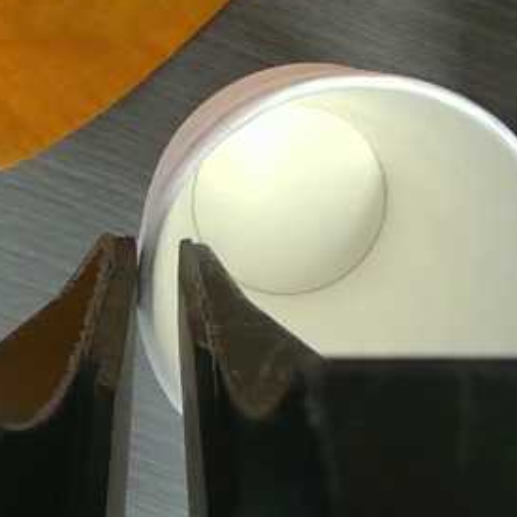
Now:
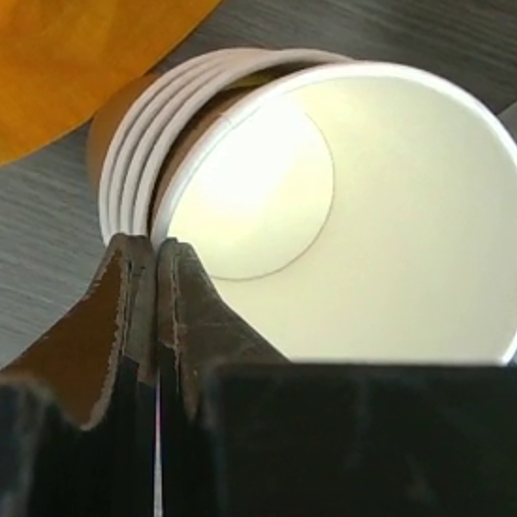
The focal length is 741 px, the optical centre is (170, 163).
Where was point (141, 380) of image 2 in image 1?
on the gripper
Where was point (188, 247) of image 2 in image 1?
moved
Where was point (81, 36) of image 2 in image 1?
[102, 10]
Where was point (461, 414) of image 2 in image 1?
on the gripper
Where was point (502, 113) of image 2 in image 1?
out of view
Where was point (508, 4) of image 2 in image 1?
out of view
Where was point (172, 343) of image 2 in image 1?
on the gripper
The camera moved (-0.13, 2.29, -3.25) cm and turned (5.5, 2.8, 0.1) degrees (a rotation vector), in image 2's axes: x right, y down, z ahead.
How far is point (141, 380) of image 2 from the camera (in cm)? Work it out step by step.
In image 1: it moves with the camera, so can't triangulate
Estimated depth ≈ 8.1 cm
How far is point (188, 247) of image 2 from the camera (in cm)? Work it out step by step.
In image 1: it moved, so can't triangulate
Estimated depth ≈ 13.7 cm
